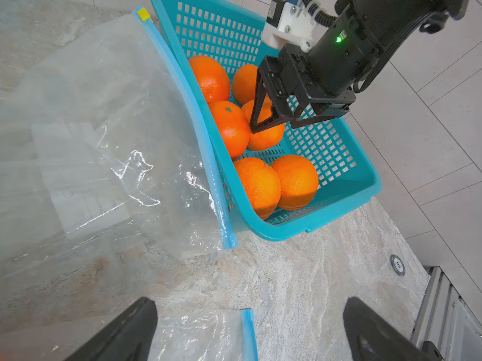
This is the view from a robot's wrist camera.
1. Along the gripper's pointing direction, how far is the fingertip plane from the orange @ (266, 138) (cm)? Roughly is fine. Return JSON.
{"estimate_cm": 23}
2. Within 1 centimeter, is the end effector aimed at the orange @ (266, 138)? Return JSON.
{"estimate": false}
